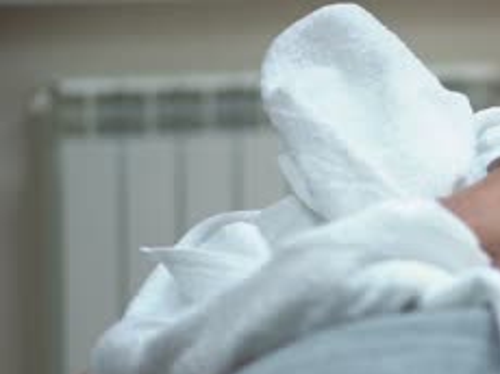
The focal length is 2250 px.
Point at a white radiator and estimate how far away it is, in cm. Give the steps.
Location: (157, 183)
Edges: (44, 240), (488, 66)
Apparent size = sqrt((488 - 44)^2 + (240 - 66)^2) = 477 px
Real size: about 89.0 cm
Depth = focal length * real size / apparent size = 2250 * 89.0 / 477 = 419.8 cm
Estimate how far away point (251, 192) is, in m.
4.24
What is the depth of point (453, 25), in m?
4.35
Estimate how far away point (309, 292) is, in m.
2.20
